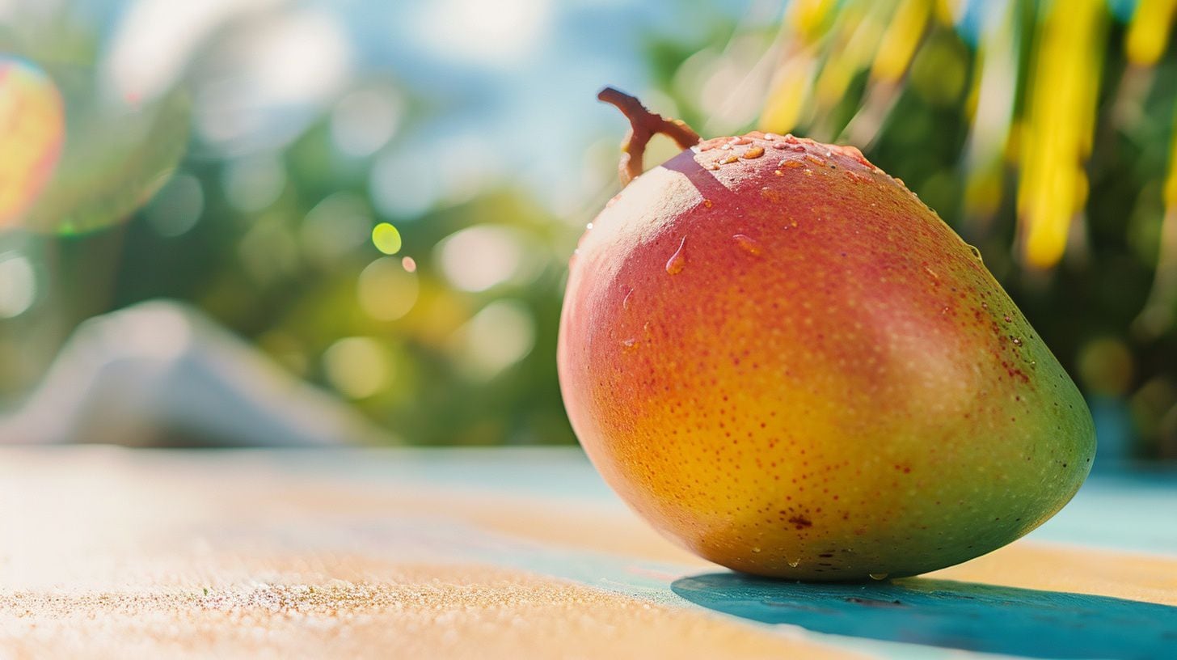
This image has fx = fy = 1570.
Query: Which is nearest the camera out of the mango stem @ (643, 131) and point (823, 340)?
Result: point (823, 340)
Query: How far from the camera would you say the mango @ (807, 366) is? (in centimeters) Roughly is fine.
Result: 29 centimeters
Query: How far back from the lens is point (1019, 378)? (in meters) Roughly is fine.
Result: 0.30 meters
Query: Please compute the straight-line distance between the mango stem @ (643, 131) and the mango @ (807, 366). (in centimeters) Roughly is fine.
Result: 9 centimeters
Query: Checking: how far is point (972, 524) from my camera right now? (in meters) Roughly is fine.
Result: 0.30 meters
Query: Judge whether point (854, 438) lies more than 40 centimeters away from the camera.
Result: no
